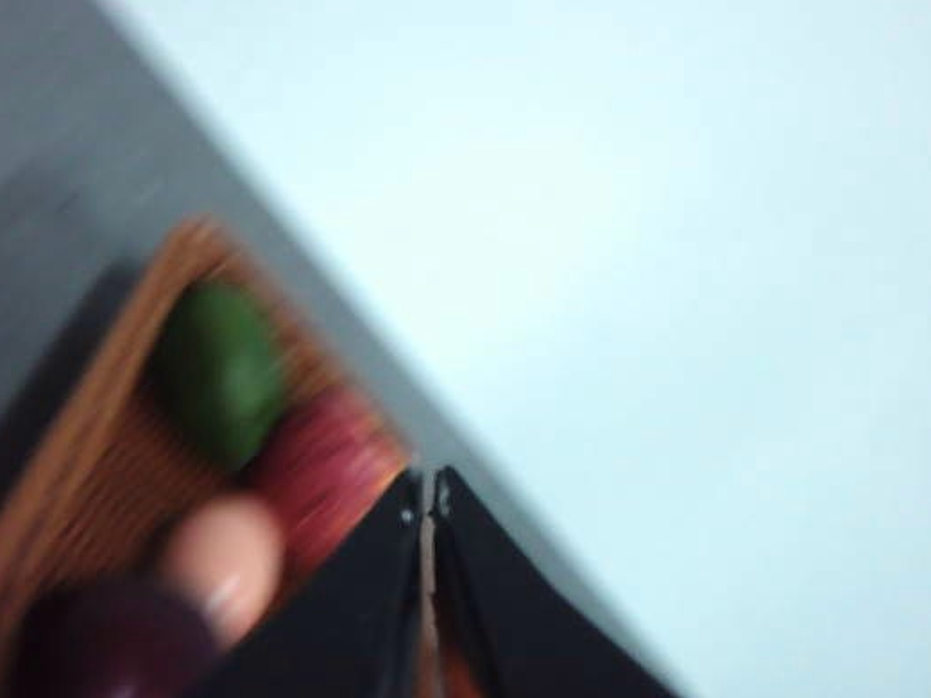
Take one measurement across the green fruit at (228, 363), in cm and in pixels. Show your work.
Actual span ≈ 5.8 cm
Edges: (173, 419), (267, 325)
Span in pixels = √((267 − 173)² + (419 − 325)²) = 133 px
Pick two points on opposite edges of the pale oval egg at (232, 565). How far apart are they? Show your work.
Actual span ≈ 4.3 cm
Edges: (188, 518), (269, 604)
Span in pixels = √((269 − 188)² + (604 − 518)²) = 118 px
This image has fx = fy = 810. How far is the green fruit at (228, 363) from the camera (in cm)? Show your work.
Depth = focal length × actual span ÷ span in pixels = 810 × 5.8 ÷ 133 = 35.3 cm
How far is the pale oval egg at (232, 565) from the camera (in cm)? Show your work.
Depth = focal length × actual span ÷ span in pixels = 810 × 4.3 ÷ 118 = 29.5 cm
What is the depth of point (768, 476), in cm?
92.3
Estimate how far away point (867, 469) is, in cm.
92.2
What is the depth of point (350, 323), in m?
0.696
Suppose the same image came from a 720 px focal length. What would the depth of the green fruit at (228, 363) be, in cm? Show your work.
Depth = focal length × actual span ÷ span in pixels = 720 × 5.8 ÷ 133 = 31.4 cm
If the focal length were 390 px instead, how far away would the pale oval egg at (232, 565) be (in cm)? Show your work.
Depth = focal length × actual span ÷ span in pixels = 390 × 4.3 ÷ 118 = 14.2 cm
